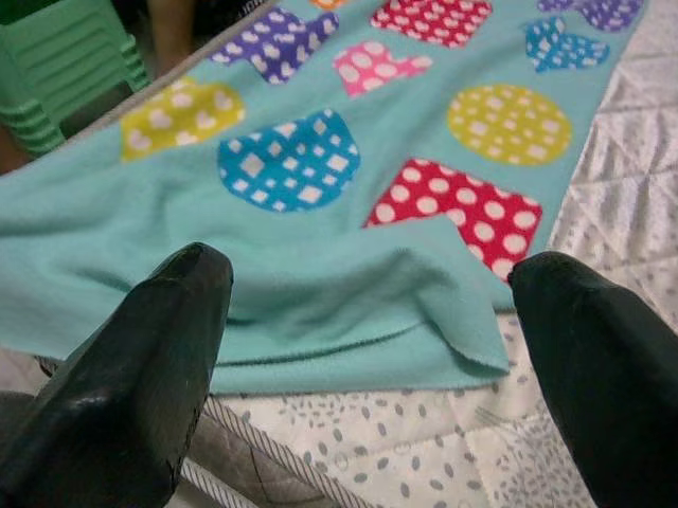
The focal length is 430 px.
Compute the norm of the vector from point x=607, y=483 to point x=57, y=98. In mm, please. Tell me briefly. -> 1110 millimetres
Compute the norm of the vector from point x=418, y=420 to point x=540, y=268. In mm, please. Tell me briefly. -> 235 millimetres
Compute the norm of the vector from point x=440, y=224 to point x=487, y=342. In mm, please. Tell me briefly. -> 104 millimetres
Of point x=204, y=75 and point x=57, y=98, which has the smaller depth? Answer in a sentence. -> It looks like point x=204, y=75 is nearer.
